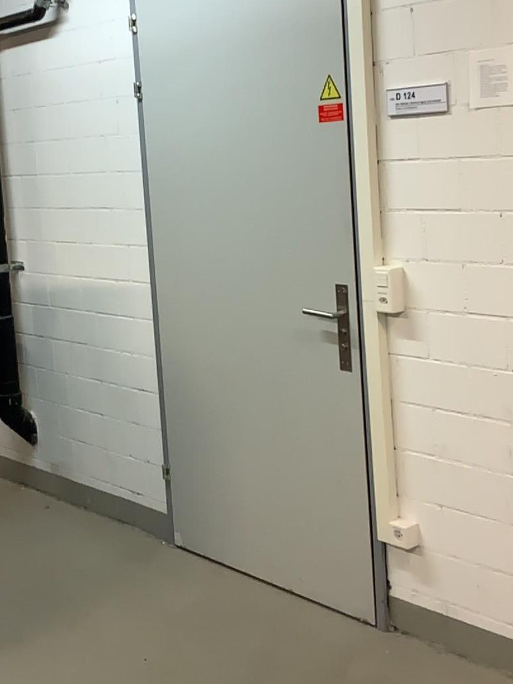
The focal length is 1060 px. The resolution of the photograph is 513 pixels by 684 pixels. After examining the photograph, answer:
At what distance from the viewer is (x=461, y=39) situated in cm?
289

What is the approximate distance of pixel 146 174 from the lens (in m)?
4.03

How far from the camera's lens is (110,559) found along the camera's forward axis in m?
4.17

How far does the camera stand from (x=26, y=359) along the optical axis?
4.93 metres

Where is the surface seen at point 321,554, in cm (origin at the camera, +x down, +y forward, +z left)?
(70, 364, -21)

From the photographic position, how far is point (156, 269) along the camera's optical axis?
410cm

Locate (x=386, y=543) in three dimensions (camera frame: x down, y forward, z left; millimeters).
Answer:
(628, 3434, -403)

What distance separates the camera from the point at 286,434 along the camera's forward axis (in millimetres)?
3687

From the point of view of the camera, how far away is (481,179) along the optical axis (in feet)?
9.66

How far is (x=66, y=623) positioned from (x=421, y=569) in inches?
46.8

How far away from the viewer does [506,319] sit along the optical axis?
2.97 meters

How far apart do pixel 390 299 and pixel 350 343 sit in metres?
0.20

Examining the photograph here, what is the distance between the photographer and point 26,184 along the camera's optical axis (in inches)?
183

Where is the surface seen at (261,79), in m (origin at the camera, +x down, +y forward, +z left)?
(-0.87, 3.46, -0.02)

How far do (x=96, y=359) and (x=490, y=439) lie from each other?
1.96m
